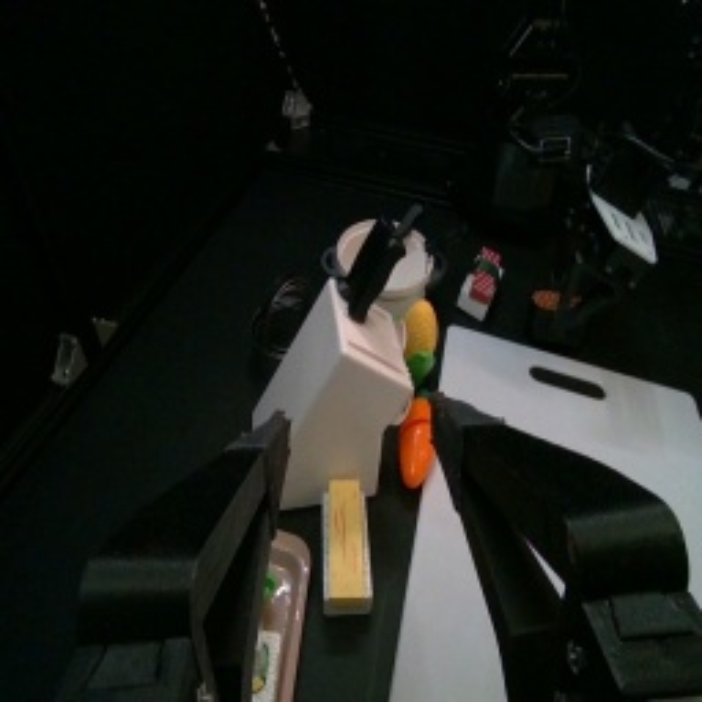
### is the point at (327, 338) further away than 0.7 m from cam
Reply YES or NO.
NO

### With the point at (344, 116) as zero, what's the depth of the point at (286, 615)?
-0.530 m

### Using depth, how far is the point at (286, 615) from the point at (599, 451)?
0.336 m

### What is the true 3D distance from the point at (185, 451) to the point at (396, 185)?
0.494 m

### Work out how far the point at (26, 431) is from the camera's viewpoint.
0.426 m

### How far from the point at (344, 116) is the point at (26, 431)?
0.683 m

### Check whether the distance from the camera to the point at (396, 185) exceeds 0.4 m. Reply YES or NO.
YES

